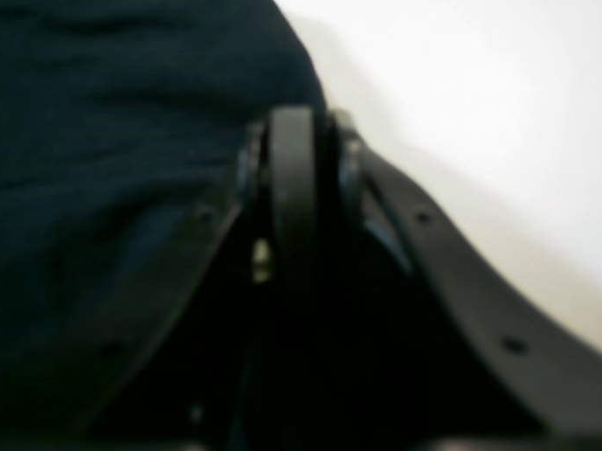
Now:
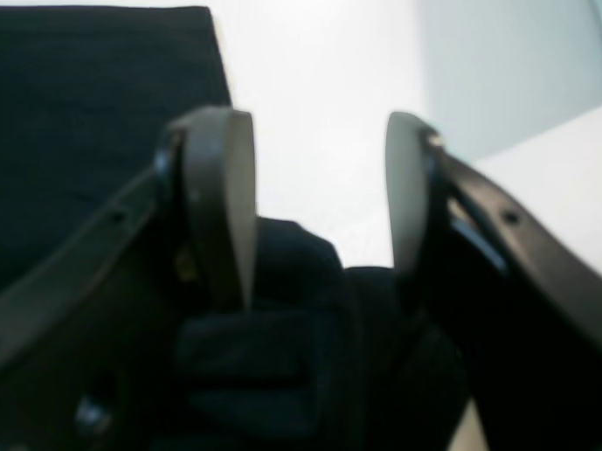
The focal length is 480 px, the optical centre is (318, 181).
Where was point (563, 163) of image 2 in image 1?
out of view
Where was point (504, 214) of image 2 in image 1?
on the gripper
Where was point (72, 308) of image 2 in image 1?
on the gripper
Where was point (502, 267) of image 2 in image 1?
on the gripper
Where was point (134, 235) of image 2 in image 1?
on the gripper
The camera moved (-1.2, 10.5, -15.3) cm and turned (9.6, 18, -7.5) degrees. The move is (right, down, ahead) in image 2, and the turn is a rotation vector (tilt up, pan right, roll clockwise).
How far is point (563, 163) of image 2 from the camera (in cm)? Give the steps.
Match in image 1: out of view, so can't triangulate
Depth by eye: about 25.5 cm
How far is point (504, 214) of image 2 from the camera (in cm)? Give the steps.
Match in image 1: it moves with the camera, so can't triangulate
Depth by eye: about 7.9 cm
